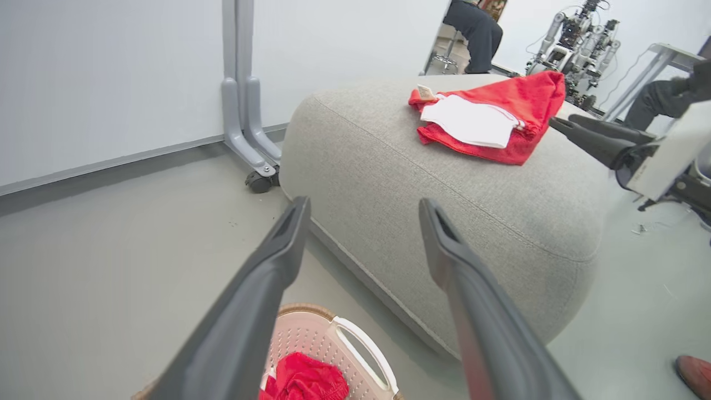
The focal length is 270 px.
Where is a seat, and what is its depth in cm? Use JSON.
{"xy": [444, 194], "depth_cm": 36.9}
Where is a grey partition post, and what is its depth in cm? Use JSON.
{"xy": [244, 111], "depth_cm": 76.5}
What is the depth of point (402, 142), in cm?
41.7
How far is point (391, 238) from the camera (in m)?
0.416
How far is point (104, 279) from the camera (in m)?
0.473
